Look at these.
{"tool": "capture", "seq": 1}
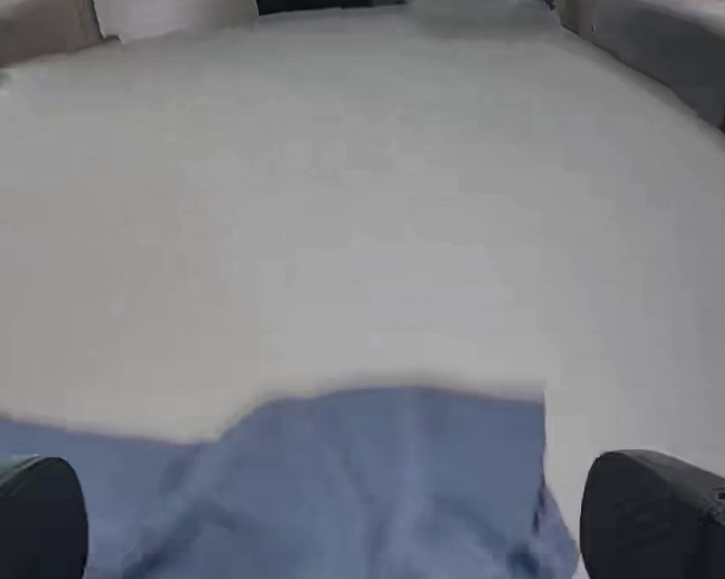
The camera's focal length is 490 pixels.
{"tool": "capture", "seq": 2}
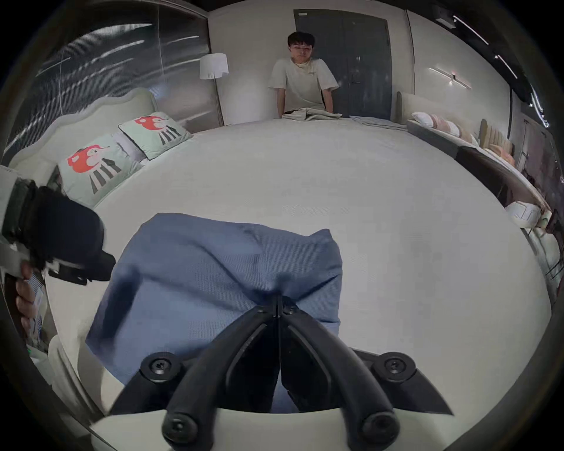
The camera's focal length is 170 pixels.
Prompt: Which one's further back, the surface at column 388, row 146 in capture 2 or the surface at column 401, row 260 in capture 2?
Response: the surface at column 388, row 146 in capture 2

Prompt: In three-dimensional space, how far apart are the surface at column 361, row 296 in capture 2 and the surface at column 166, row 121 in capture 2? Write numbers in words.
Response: one hundred thirty-five centimetres

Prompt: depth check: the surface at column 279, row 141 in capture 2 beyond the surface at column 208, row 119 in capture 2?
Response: no

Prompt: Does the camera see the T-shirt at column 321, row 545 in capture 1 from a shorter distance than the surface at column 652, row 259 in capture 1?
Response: yes

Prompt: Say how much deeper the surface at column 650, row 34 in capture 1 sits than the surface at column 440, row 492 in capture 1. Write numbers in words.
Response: one hundred fifty-two centimetres

